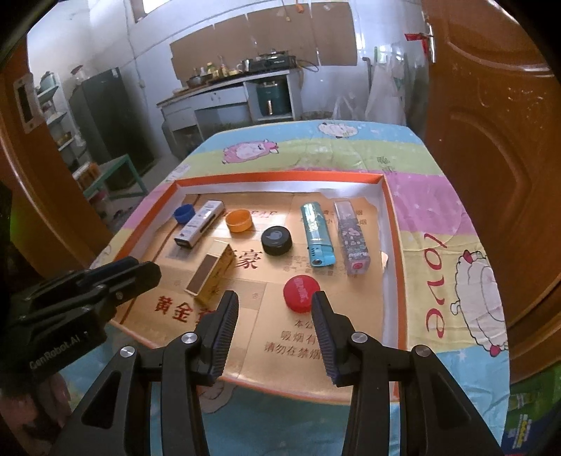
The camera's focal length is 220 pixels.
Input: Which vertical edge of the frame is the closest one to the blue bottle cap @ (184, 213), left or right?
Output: left
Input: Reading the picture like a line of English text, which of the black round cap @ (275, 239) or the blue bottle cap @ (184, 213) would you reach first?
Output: the blue bottle cap
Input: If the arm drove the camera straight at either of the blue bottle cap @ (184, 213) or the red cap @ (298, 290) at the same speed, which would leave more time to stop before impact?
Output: the blue bottle cap
